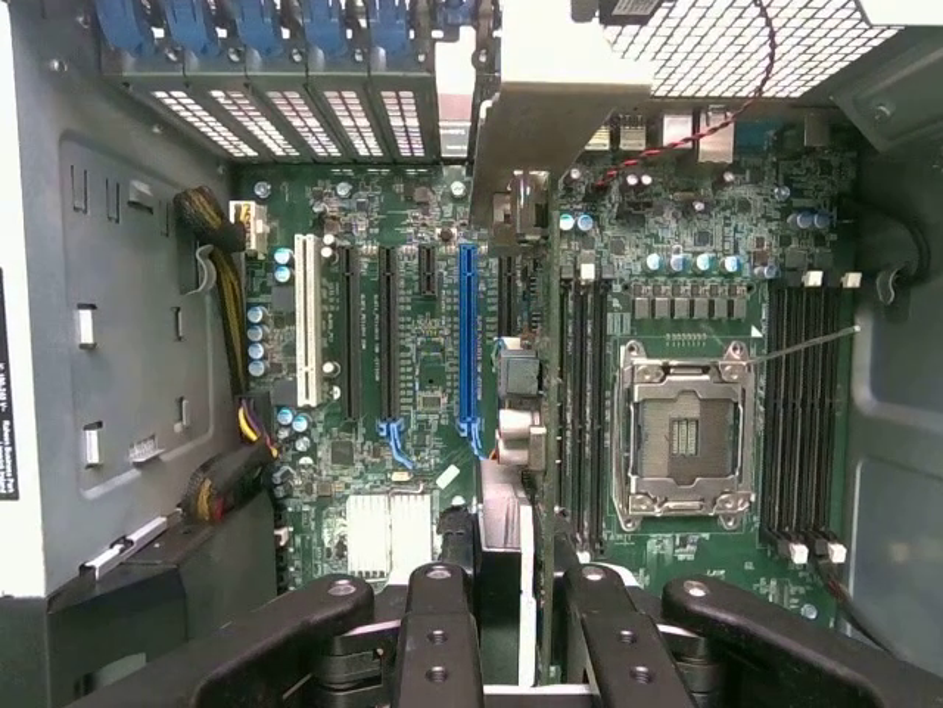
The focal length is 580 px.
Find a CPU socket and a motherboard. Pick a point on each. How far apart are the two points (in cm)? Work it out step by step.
CPU socket: at (682, 413), depth ≈ 30.9 cm
Motherboard: at (693, 280), depth ≈ 30.6 cm
Gap across the image ≈ 7.1 cm
Depth gap = 30.9 - 30.6 = 0.3 cm
Straight-line distance = √(gap across the image² + depth gap²) = √(7.1² + 0.3²) = 7.1 cm
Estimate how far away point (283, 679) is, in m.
0.088
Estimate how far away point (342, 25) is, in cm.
17.9
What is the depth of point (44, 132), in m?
0.165
